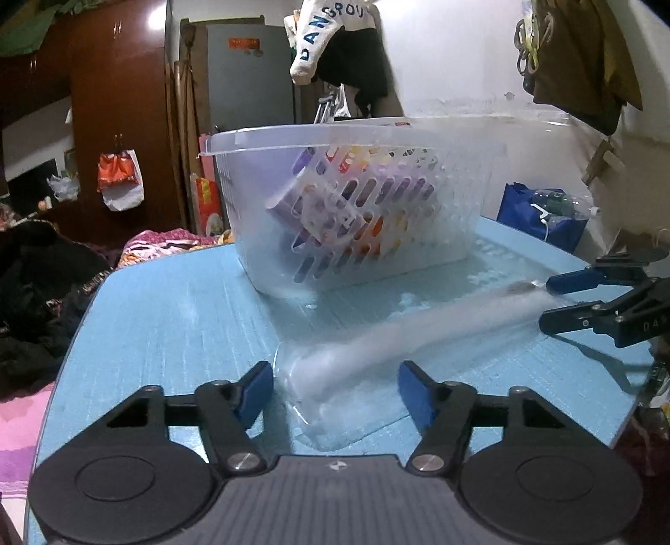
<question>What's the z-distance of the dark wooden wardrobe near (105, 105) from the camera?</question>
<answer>About 1.44 m.</answer>
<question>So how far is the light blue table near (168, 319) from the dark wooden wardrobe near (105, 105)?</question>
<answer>About 2.39 m.</answer>
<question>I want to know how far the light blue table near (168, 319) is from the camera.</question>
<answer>About 0.22 m.</answer>
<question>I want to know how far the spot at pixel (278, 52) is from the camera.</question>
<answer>About 2.04 m.</answer>
